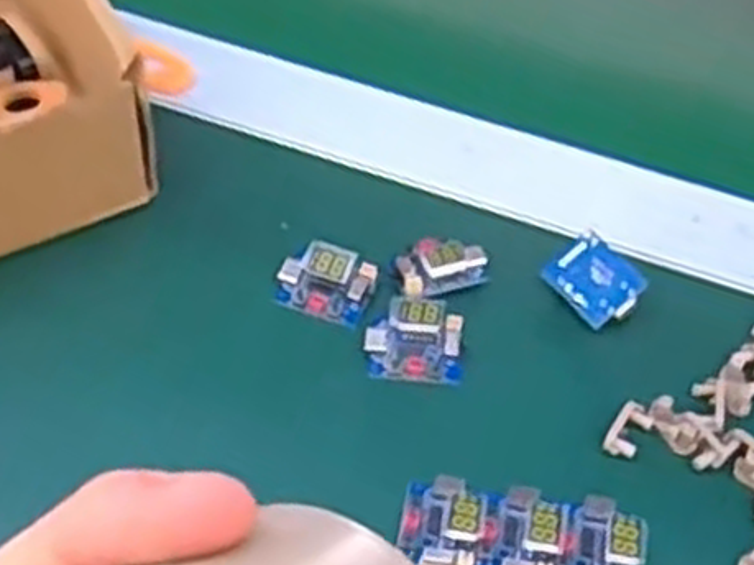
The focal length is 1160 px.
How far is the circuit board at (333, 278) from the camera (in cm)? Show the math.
Opposite edges: (280, 265), (372, 297)
True span ≈ 3.1 cm
Span in the image = √((372 - 280)² + (297 - 265)²) = 97 px
Distance from the camera = focal length × true span / span in the image = 1160 × 3.1 / 97 = 37.1 cm
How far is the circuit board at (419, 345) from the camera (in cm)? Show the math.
Opposite edges: (362, 341), (462, 341)
True span ≈ 3.1 cm
Span in the image = 462 - 362 = 100 px
Distance from the camera = focal length × true span / span in the image = 1160 × 3.1 / 100 = 36.0 cm
